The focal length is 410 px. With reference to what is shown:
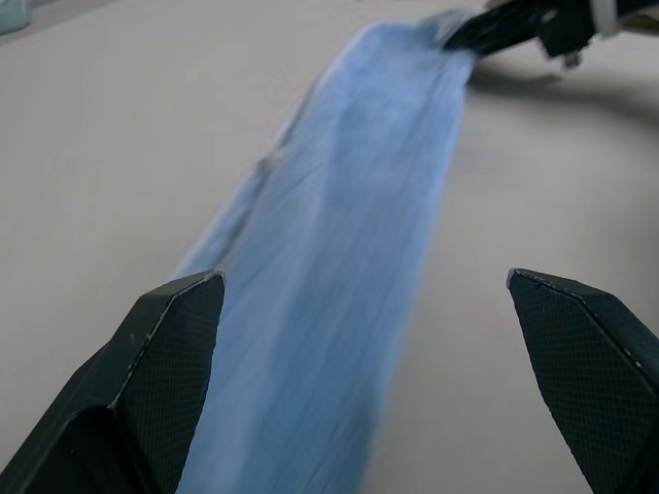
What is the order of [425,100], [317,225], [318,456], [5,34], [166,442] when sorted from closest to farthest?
[166,442], [318,456], [317,225], [425,100], [5,34]

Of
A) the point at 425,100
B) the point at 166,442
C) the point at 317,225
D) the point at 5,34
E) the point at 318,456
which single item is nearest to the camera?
the point at 166,442

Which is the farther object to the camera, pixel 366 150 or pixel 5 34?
pixel 5 34

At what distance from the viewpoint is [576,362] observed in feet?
0.244

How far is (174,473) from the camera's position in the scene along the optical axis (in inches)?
2.68

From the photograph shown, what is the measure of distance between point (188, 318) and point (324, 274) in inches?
3.87

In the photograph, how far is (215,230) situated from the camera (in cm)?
20.1

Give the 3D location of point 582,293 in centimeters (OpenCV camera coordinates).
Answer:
(4.7, 0.8, 7.6)

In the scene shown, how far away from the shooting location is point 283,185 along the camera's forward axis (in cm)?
21.5

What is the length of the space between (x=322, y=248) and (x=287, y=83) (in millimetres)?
184

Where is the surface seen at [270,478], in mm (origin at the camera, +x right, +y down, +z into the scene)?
(-18, 69, 122)

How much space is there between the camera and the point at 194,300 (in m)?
0.081

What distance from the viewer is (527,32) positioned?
0.287 m

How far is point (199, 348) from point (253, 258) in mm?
101

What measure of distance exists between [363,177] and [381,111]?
0.070 metres

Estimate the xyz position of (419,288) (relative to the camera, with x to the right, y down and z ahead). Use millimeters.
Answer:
(39, 17, 176)

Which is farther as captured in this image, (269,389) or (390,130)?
(390,130)

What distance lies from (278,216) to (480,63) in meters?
0.244

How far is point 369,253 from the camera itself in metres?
0.184

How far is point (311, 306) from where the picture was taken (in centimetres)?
16.3

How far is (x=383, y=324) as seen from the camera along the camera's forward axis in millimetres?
161

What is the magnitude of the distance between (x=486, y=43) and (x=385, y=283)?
0.777 ft
